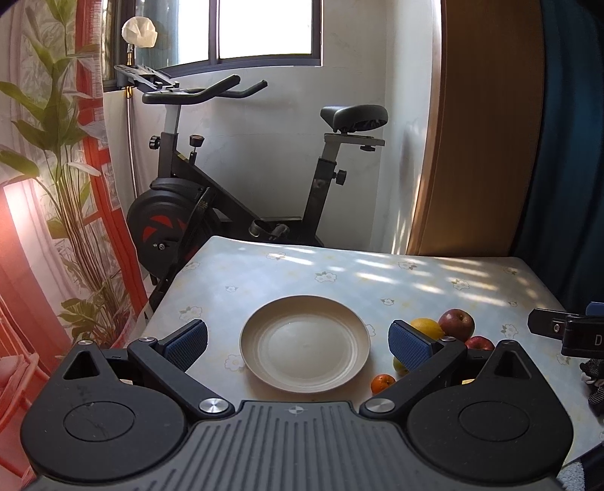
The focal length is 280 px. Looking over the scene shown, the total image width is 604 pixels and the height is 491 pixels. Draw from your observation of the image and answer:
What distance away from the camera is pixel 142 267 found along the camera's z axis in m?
1.296

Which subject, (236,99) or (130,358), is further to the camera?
(236,99)

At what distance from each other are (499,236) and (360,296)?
1.574 feet

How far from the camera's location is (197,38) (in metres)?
1.006

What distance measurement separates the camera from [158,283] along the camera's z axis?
1.221m

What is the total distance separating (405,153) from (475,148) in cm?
30.2

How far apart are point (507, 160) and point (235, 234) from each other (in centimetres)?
97.2

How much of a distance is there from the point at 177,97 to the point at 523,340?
1.016 metres

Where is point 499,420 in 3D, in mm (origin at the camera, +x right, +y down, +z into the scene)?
(47, 40, 45)

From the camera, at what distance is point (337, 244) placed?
140.9 centimetres

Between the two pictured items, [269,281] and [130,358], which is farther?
[269,281]

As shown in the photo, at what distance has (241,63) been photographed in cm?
106.1

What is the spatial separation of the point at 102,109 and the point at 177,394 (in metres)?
0.878

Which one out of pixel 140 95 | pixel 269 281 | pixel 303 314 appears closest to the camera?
pixel 303 314

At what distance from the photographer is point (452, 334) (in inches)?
15.41

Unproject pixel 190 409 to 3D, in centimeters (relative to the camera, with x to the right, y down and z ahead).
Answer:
(-2.8, 3.9, 5.8)

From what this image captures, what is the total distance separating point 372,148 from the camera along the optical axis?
0.887m

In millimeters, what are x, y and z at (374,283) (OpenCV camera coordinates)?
(156, 62, 575)

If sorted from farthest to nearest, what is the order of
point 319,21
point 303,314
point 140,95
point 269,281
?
point 140,95 → point 319,21 → point 269,281 → point 303,314

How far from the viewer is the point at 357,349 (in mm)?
415

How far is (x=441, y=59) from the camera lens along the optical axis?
452 mm

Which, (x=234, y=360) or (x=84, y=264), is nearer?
(x=234, y=360)

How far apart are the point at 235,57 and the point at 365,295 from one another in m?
1.250
